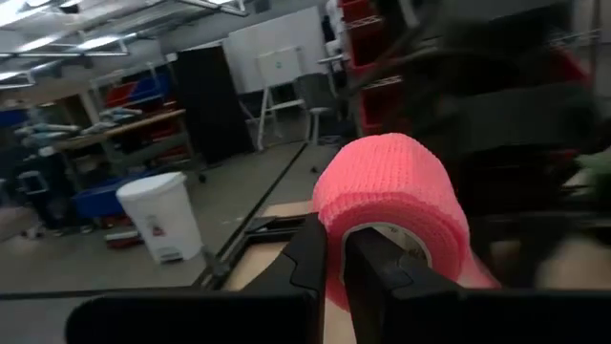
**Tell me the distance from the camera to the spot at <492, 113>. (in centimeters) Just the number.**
16

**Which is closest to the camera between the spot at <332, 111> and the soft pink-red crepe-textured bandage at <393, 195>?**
soft pink-red crepe-textured bandage at <393, 195>

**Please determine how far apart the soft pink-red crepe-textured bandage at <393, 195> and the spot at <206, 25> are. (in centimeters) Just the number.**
591

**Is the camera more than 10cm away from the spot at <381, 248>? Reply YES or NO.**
NO

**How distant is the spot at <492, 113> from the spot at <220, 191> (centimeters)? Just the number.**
349

